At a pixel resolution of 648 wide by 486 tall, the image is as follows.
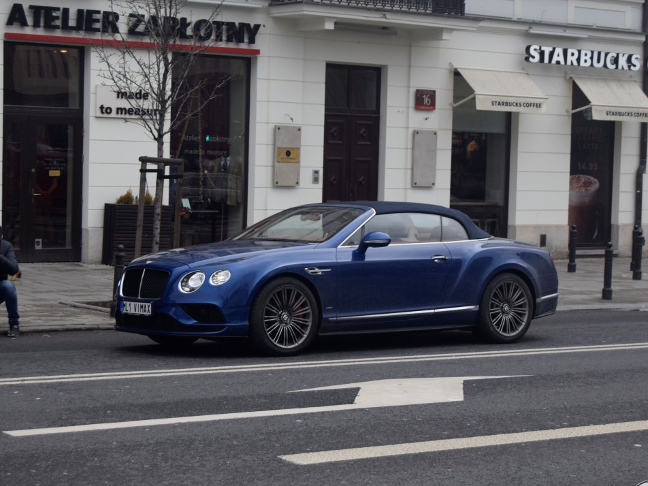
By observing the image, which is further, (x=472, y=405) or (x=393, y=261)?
(x=393, y=261)

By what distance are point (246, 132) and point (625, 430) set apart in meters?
14.3

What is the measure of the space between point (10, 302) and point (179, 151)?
8.46 metres

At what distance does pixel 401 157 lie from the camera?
2281 centimetres

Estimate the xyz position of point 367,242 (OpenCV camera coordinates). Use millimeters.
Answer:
(415, -3, 11100)

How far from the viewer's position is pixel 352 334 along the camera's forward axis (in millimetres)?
11767

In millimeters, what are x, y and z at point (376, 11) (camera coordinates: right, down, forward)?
(941, -4179, 21187)

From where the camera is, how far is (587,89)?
2454 centimetres

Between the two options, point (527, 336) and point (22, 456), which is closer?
point (22, 456)

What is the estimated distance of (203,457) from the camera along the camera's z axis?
6596 millimetres

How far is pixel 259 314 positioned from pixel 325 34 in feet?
39.5

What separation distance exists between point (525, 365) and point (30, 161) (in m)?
11.0

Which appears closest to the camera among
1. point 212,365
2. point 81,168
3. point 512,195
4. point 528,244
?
point 212,365

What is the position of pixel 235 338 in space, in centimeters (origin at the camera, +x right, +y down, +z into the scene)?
(-78, 85, 1039)

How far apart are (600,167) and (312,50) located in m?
7.78

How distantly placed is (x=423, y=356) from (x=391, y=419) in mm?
3230

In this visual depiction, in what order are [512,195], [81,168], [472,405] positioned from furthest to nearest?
[512,195], [81,168], [472,405]

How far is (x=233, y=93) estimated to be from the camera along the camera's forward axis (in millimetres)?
21135

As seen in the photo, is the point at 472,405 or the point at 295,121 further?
the point at 295,121

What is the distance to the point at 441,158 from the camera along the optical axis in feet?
76.6

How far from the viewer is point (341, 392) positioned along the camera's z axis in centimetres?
881

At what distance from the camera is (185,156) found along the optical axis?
67.6 feet

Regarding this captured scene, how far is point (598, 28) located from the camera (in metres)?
25.0
